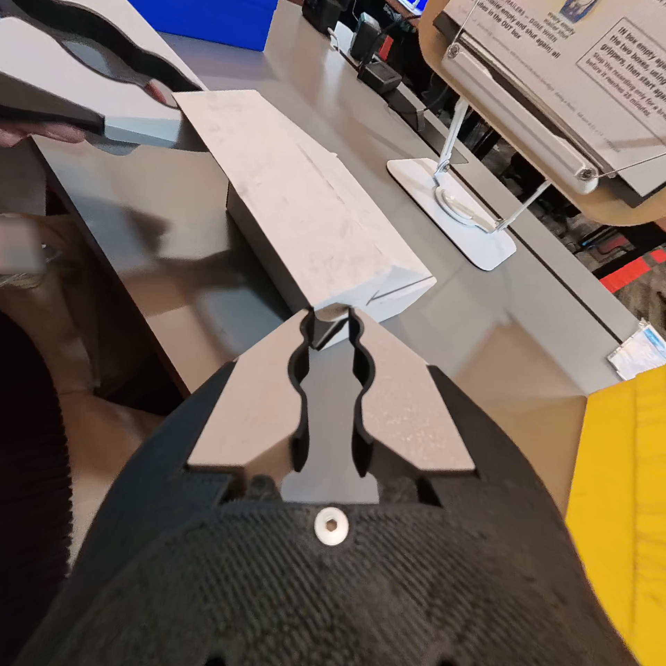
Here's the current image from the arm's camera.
**Question:** What's the camera's distance to the point at (225, 264)?
**Answer:** 219 millimetres

**Question:** What's the camera's distance to the point at (422, 338)?
**Answer:** 272 millimetres

**Question:** What's the camera's distance to the point at (261, 177)?
**Answer:** 148 millimetres

